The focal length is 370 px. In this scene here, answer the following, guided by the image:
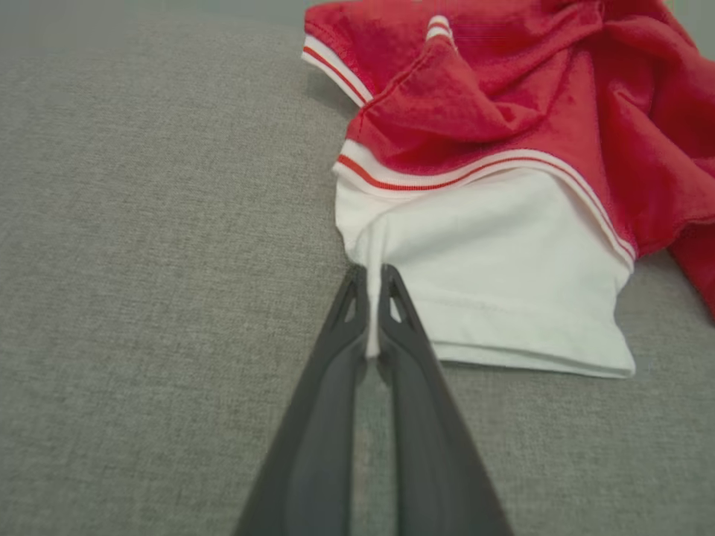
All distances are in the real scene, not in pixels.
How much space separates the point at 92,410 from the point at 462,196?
0.14 meters

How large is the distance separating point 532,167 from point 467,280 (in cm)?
5.9

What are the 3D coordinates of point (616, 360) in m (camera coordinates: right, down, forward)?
(0.101, 0.036, 0.138)

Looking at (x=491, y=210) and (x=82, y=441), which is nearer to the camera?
(x=82, y=441)

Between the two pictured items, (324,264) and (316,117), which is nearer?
(324,264)

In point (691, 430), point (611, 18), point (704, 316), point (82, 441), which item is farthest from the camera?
point (611, 18)

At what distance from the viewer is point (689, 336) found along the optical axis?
0.15 meters

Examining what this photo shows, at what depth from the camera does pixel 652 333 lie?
150 mm

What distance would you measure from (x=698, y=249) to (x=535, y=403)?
4.47 inches

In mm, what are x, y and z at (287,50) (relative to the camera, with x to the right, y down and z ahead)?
(-49, -151, 246)

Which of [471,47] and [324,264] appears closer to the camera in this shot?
[324,264]

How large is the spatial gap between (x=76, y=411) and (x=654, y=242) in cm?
23.3

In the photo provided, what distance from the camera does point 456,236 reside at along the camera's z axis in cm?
13.7

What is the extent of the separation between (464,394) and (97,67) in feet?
0.87

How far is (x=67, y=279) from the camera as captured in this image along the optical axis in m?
0.13

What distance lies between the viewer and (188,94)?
0.657 ft

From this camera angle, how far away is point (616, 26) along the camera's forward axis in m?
0.18

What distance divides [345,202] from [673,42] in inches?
7.03

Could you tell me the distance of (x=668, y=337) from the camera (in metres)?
0.15

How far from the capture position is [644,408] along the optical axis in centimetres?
13.3

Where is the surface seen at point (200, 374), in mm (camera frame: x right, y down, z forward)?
(-52, 35, 121)

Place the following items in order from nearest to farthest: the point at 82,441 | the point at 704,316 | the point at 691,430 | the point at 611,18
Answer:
the point at 82,441 → the point at 691,430 → the point at 704,316 → the point at 611,18

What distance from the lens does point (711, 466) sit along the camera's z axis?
0.409 ft
